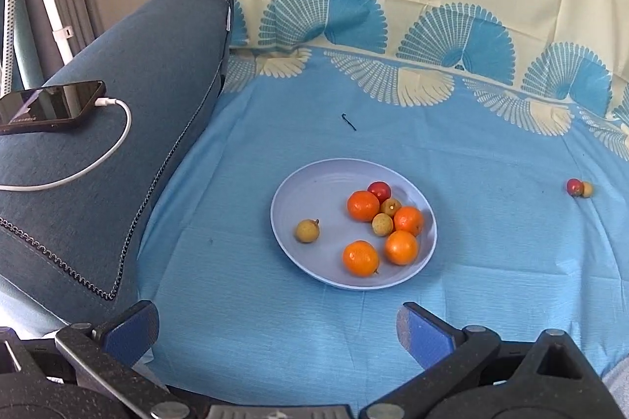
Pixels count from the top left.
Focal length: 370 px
If I put my fingers on the left side of the phone, from the camera's view, are they between the phone and the red fruit seen at (x=379, y=188)?
No
Tallying items from right to left across the image, does the red fruit seen at (x=379, y=188) get tallied before the phone?
Yes
